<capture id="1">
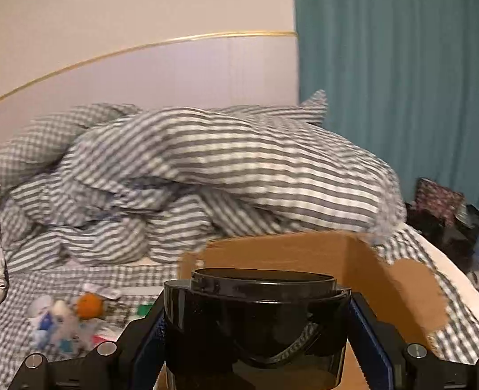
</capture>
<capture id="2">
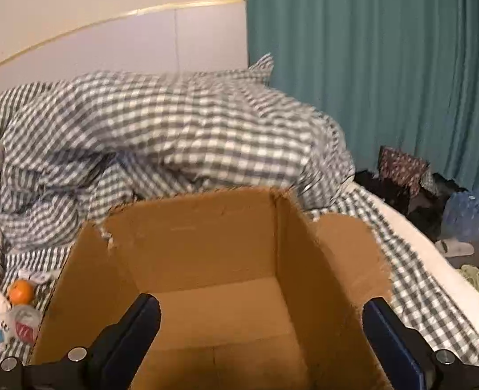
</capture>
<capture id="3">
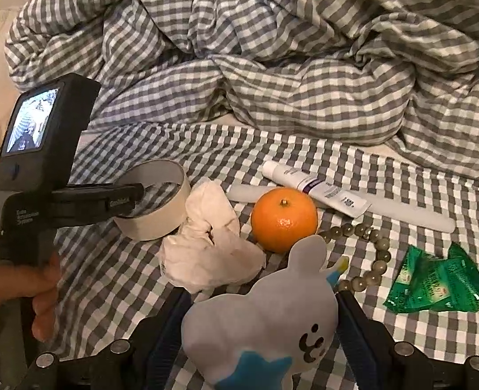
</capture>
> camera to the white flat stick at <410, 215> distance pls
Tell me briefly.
About 22.7 centimeters.
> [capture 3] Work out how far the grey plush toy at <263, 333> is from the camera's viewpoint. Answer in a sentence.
That's 8.1 centimeters.
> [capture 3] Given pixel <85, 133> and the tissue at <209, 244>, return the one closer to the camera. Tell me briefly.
The tissue at <209, 244>.
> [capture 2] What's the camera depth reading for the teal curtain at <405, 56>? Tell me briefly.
Somewhere near 138.7 centimeters.
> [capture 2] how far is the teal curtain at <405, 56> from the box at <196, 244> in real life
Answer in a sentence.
I get 180.9 centimeters.
